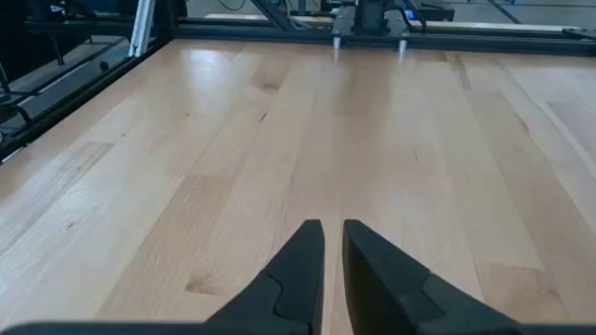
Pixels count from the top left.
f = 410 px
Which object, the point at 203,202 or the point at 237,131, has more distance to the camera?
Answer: the point at 237,131
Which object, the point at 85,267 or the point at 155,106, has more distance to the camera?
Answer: the point at 155,106
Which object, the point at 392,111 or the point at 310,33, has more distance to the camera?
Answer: the point at 310,33
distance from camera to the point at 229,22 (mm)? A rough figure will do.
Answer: approx. 801 millimeters
